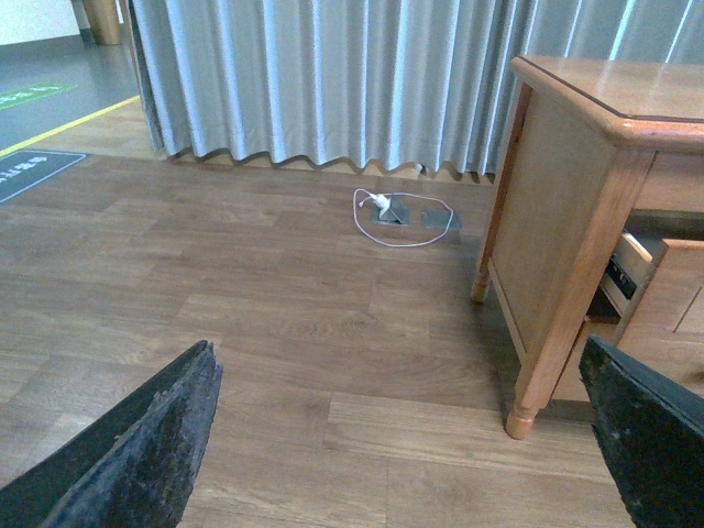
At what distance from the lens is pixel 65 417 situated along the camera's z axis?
0.724 m

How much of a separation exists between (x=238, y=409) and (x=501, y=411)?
17.91 inches

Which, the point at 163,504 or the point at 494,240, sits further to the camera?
the point at 494,240

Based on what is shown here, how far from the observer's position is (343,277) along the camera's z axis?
1.080 m

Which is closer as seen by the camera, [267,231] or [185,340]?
[185,340]

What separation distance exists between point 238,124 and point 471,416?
1.236 metres

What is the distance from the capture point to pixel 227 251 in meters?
1.139

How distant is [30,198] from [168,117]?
512 mm

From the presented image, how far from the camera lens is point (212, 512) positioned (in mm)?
599

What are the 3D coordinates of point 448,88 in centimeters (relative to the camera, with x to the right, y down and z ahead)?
(31.0, -58.2, 140.0)

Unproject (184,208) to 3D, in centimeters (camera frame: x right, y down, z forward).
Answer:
(-50.2, -18.6, 131.7)

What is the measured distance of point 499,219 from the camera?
0.870 m

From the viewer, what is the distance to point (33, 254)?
3.573 feet

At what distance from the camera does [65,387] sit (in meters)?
0.775

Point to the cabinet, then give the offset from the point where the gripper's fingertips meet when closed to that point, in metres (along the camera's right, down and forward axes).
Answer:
[571,220], offset (0.254, -0.078, 0.422)

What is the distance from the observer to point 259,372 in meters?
0.822

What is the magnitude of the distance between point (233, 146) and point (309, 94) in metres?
0.335

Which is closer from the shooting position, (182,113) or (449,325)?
(449,325)
